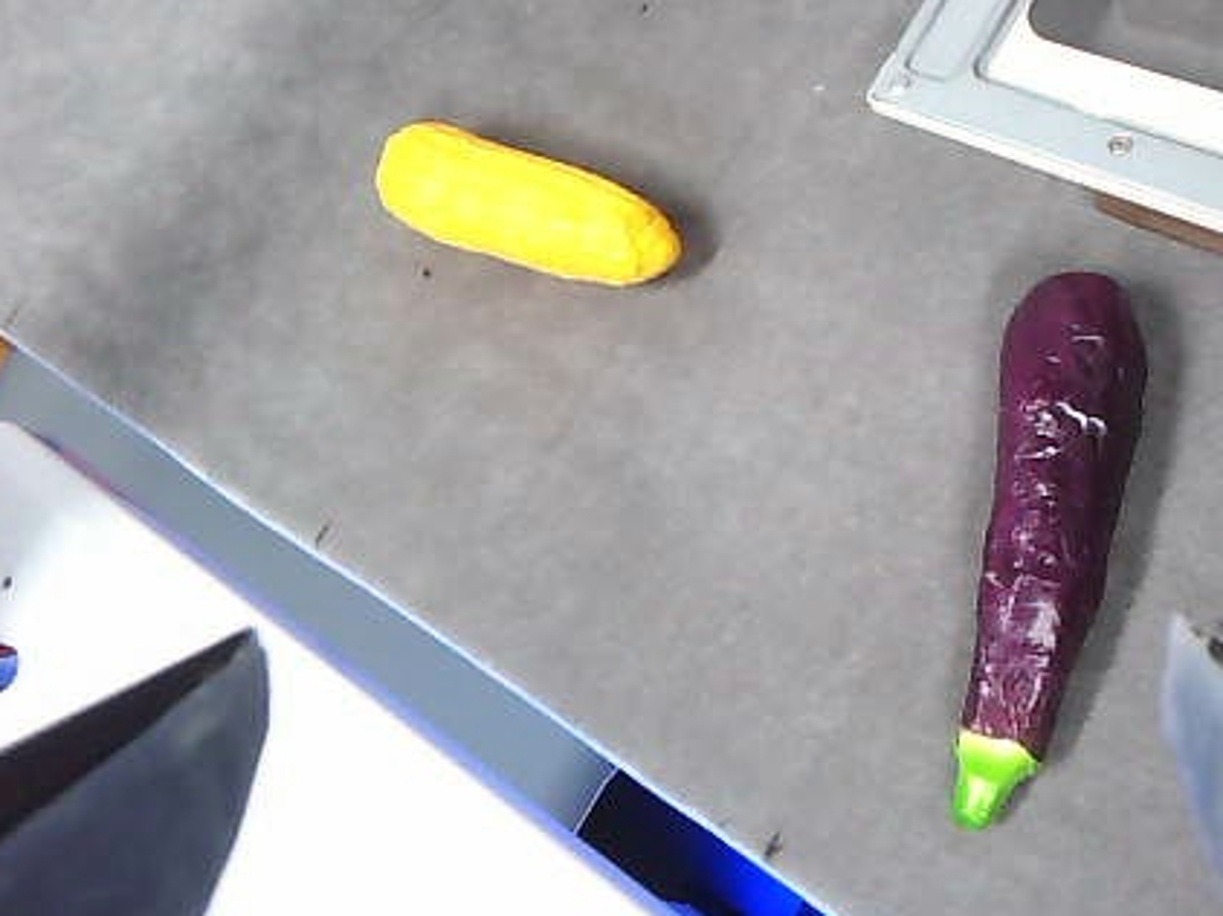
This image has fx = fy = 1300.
the eggplant near (1070, 392) physical width: 3.5 centimetres
the yellow corn cob physical width: 4.0 centimetres
farther target (the eggplant near (1070, 392), the yellow corn cob): the yellow corn cob
